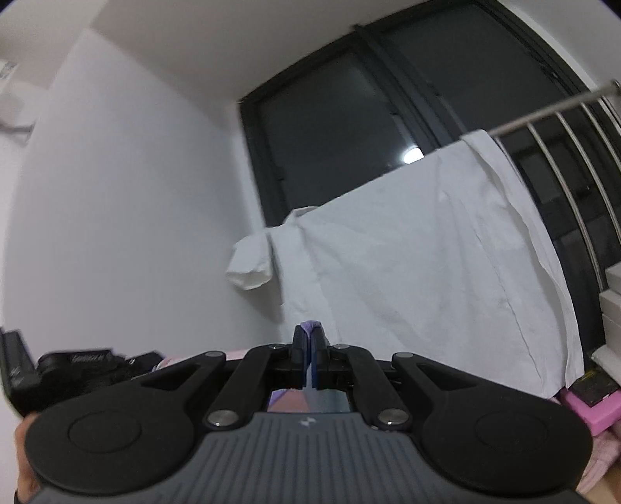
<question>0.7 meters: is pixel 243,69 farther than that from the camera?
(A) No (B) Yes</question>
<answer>(B) Yes</answer>
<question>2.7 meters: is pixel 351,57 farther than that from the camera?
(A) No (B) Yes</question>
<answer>(A) No</answer>
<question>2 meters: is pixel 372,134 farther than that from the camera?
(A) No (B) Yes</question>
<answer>(A) No</answer>
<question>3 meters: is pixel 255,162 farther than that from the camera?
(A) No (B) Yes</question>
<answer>(A) No</answer>
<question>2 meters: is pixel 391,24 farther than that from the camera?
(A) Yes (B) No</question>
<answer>(B) No</answer>
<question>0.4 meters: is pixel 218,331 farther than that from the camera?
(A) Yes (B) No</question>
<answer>(A) Yes</answer>
